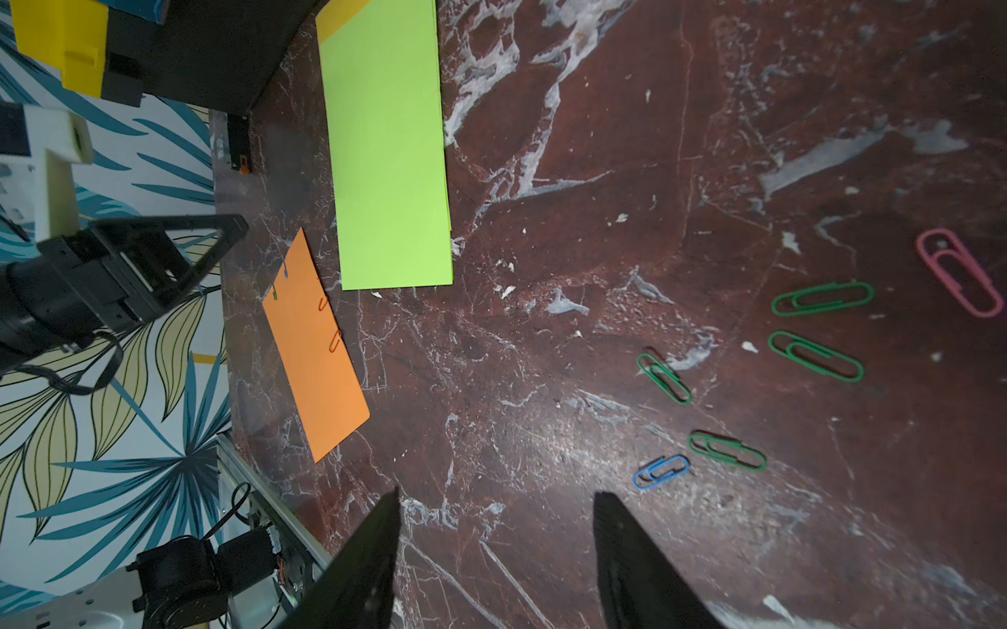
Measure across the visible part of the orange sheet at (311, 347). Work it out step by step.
Actual size ≈ 20.6 cm
Edges: (283, 264), (343, 439)
Apparent size = √((343 − 283)² + (439 − 264)²) = 185 px
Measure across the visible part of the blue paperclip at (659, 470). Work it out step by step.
Actual size ≈ 2.9 cm
Edges: (633, 482), (687, 458)
Apparent size = √((687 − 633)² + (482 − 458)²) = 59 px
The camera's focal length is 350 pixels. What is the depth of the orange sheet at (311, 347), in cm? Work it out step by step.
Depth = focal length × actual size / apparent size = 350 × 20.6 / 185 = 39.0 cm
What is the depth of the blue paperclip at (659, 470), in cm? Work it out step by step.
Depth = focal length × actual size / apparent size = 350 × 2.9 / 59 = 17.2 cm
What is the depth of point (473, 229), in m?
0.234
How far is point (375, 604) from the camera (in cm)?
7.8
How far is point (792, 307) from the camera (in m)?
0.135
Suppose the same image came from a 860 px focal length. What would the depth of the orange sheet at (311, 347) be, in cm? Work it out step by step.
Depth = focal length × actual size / apparent size = 860 × 20.6 / 185 = 95.8 cm
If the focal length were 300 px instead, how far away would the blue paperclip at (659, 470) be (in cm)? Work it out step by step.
Depth = focal length × actual size / apparent size = 300 × 2.9 / 59 = 14.7 cm
